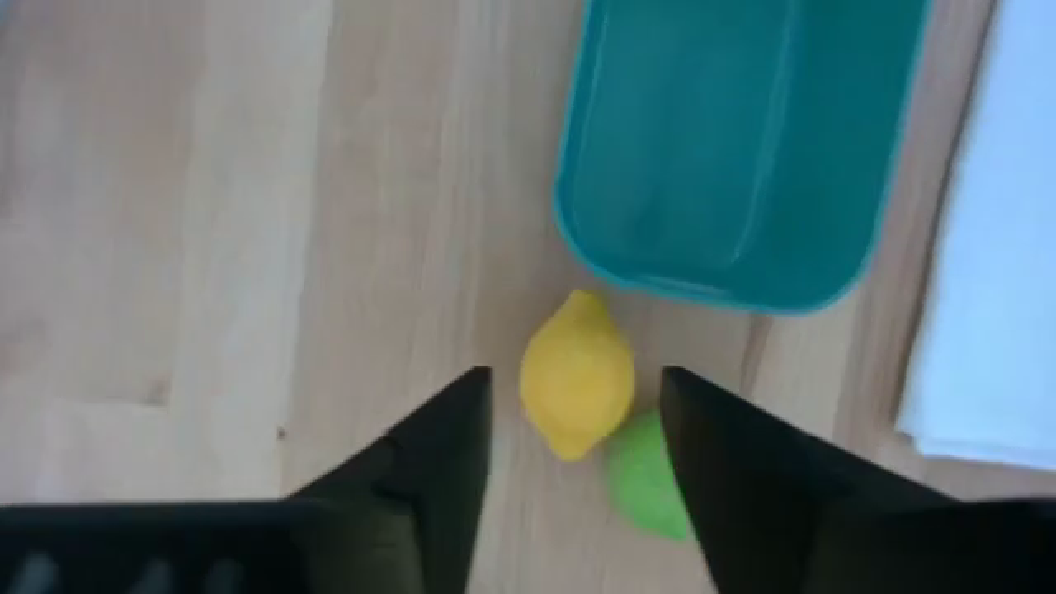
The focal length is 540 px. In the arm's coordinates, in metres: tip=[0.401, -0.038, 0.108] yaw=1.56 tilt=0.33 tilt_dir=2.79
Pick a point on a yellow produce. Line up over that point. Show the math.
Yellow produce: at (576, 372)
Where the gripper would land: (534, 345)
Offset right in the picture ≈ 0.014 m
Offset up in the picture ≈ -0.009 m
Picture right, in the arm's axes = (cos(yaw), sin(yaw)) = (cos(1.56), sin(1.56)) = (0.011, 1.000)
Picture up, in the arm's axes = (-sin(yaw), cos(yaw)) = (-1.000, 0.011)
Move = offset right · picture right + offset up · picture up = 0.014 · (0.011, 1.000) + (-0.009) · (-1.000, 0.011) = (0.009, 0.014) m
New position = tip + move = (0.401, -0.038) + (0.009, 0.014) = (0.410, -0.024) m
Distance to move = √(0.009² + 0.014²) = 0.017 m
Lined up before the move (within 0.02 m)? 0.017 < 0.02, so yes
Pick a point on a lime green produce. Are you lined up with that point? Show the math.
Lime green produce: at (649, 479)
Where the gripper would land: (534, 345)
Offset right in the picture ≈ 0.042 m
Offset up in the picture ≈ -0.051 m
Picture right, in the arm's axes = (cos(yaw), sin(yaw)) = (cos(1.56), sin(1.56)) = (0.011, 1.000)
Picture up, in the arm's axes = (-sin(yaw), cos(yaw)) = (-1.000, 0.011)
Move = offset right · picture right + offset up · picture up = 0.042 · (0.011, 1.000) + (-0.051) · (-1.000, 0.011) = (0.051, 0.041) m
New position = tip + move = (0.401, -0.038) + (0.051, 0.041) = (0.452, 0.003) m
Distance to move = √(0.051² + 0.041²) = 0.065 m
Lined up (within 0.02 m)? 0.065 ≥ 0.02, so no
